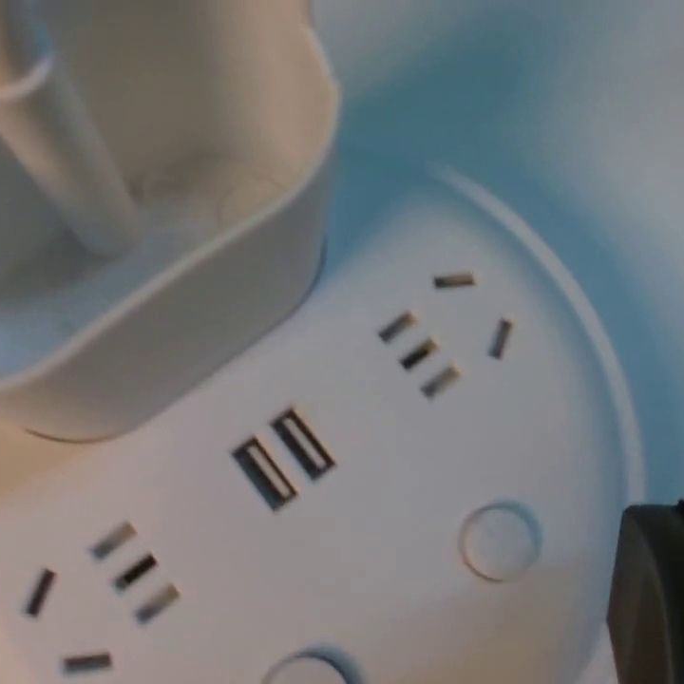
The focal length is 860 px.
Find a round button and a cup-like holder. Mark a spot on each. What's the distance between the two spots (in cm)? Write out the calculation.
Round button: at (499, 541), depth ≈ 13.9 cm
Cup-like holder: at (56, 238), depth ≈ 14.6 cm
Offset in the image plane ≈ 8.9 cm
Depth offset = 14.6 - 13.9 = 0.7 cm
Total distance = √(offset in the image plane² + depth offset²) = √(8.9² + 0.7²) = 8.9 cm
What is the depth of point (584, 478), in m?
0.142
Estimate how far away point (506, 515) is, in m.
0.140
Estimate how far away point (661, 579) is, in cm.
9.4
